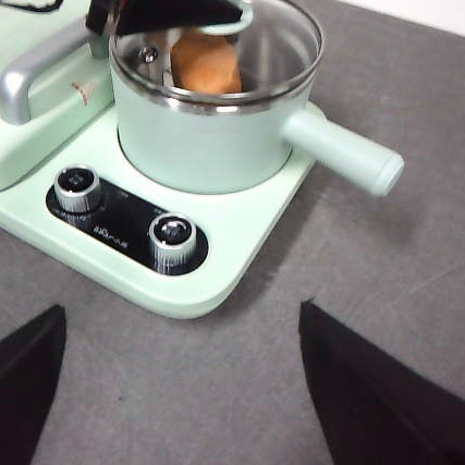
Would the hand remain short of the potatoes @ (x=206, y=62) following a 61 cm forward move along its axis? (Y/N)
N
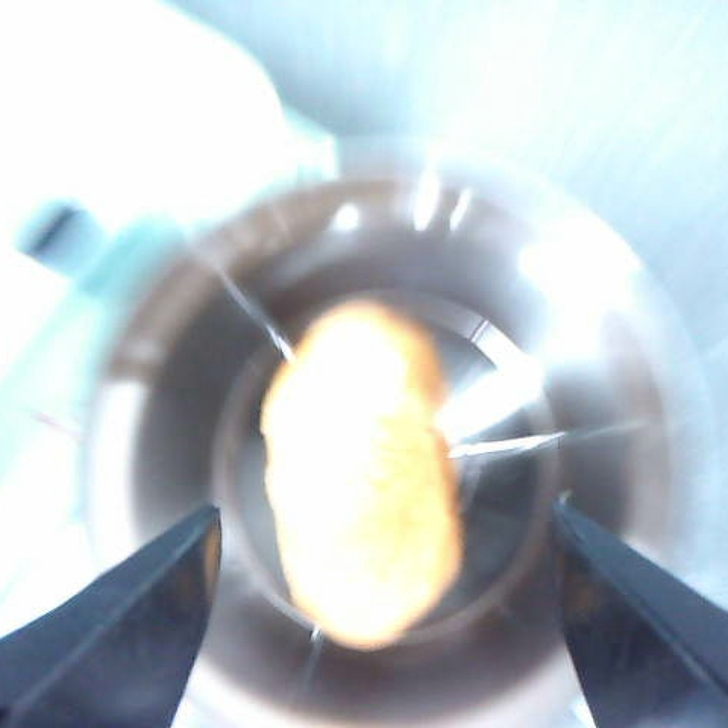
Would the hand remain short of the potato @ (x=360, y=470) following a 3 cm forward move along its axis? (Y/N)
Y
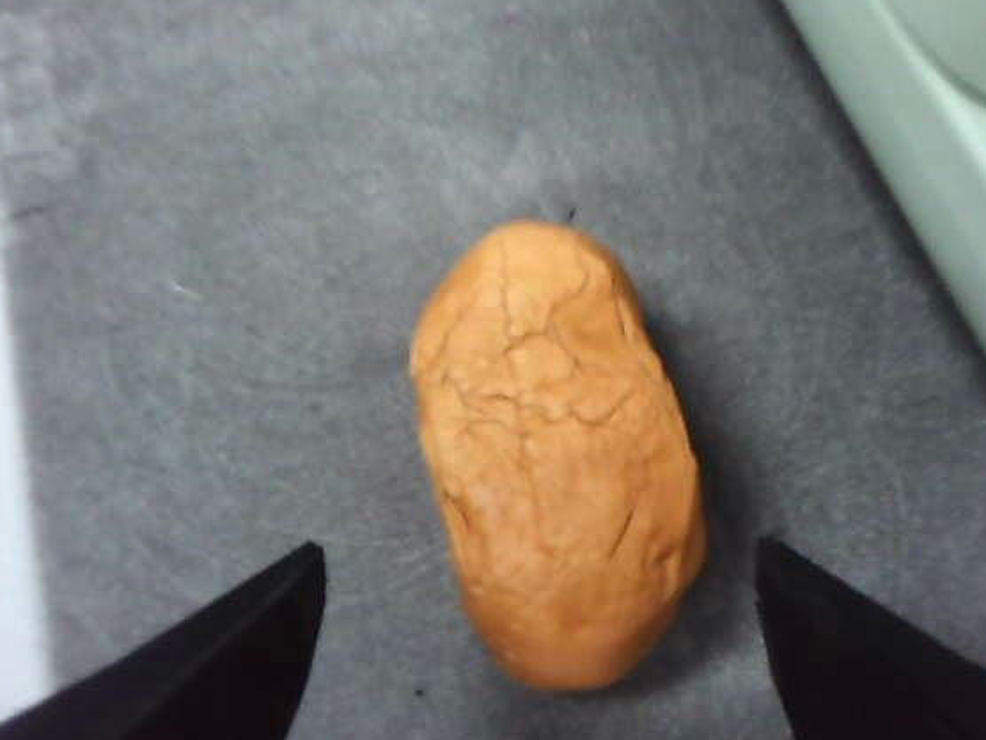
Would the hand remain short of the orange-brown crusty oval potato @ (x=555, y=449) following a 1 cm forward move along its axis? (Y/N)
Y
